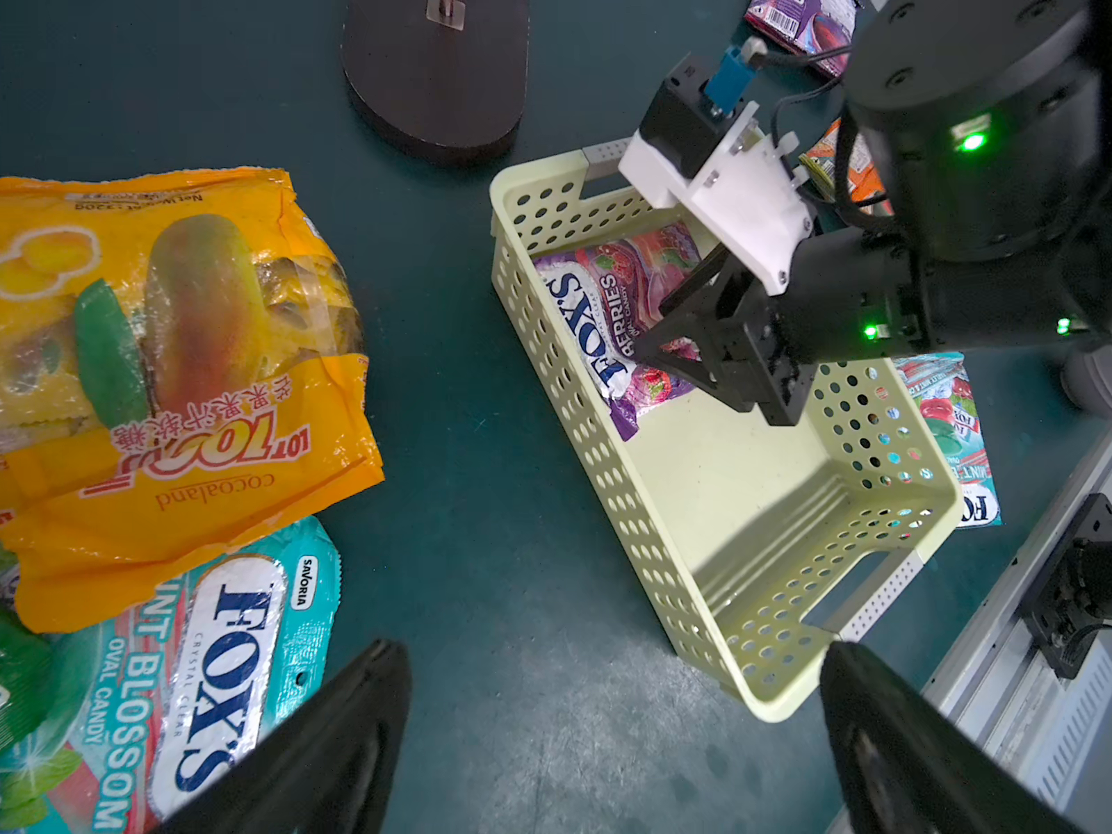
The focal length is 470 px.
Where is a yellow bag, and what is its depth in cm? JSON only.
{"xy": [162, 424], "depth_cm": 20.0}
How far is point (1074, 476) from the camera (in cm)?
49.3
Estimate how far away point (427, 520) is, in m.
0.262
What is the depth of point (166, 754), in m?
0.188
